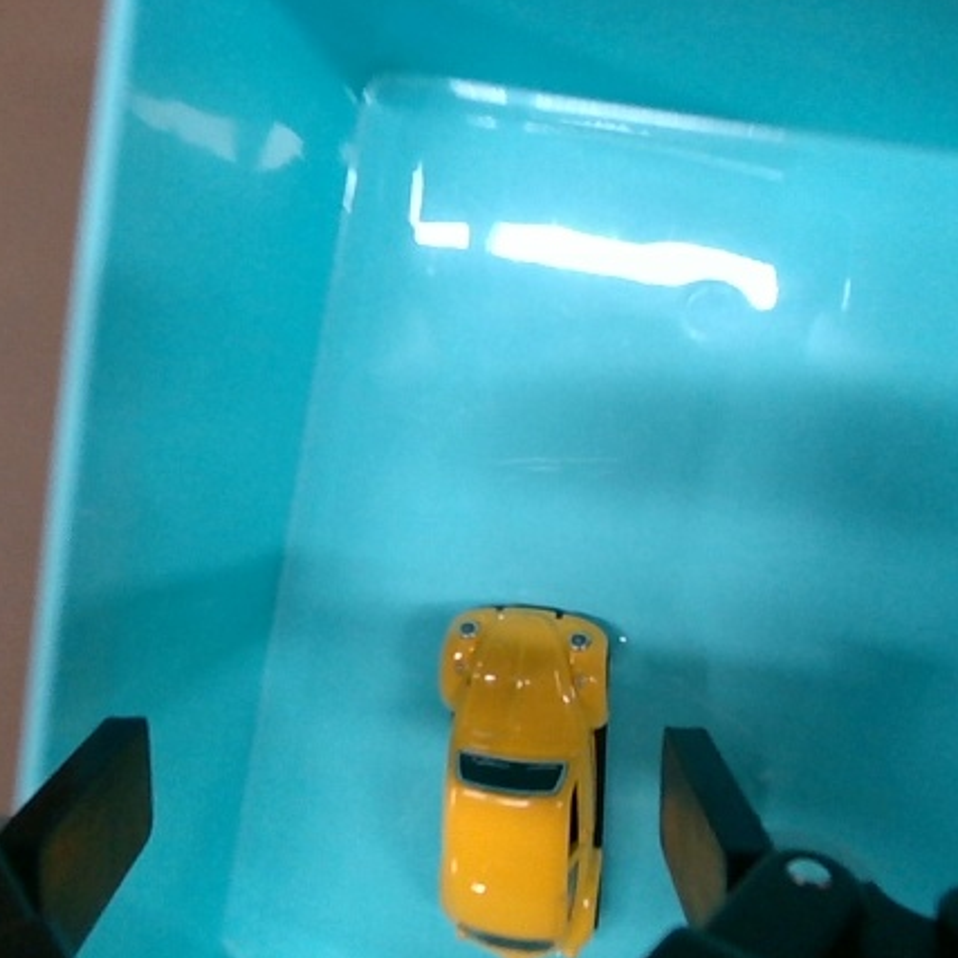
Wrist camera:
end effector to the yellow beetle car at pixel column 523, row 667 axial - 7.7 cm.
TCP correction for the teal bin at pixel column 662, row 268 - 6.7 cm right, 10.6 cm up.
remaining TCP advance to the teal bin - 9.4 cm.
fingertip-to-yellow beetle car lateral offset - 2.7 cm right.
